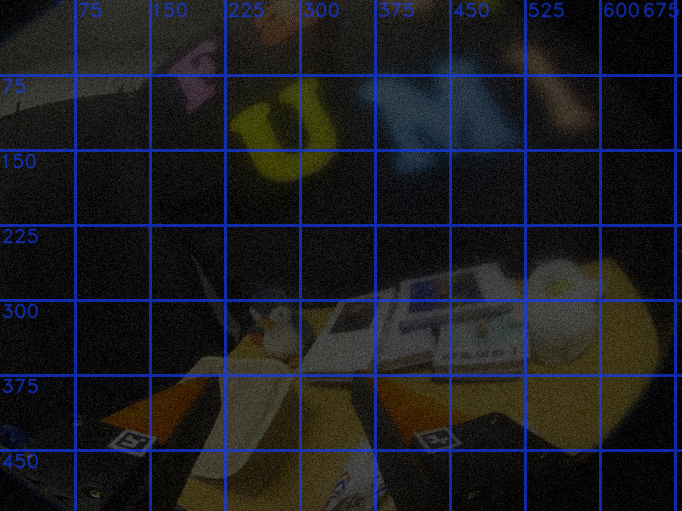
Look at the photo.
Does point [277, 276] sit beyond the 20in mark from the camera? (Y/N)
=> Y.
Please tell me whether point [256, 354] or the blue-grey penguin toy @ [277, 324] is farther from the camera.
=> Point [256, 354].
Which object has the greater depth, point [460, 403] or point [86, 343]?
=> Point [86, 343].
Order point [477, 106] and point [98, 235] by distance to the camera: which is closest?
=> Point [477, 106].
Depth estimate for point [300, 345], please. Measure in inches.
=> About 24.9in.
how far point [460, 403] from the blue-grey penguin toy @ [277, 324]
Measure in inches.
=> About 17.2in.
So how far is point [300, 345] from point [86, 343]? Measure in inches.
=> About 31.6in.
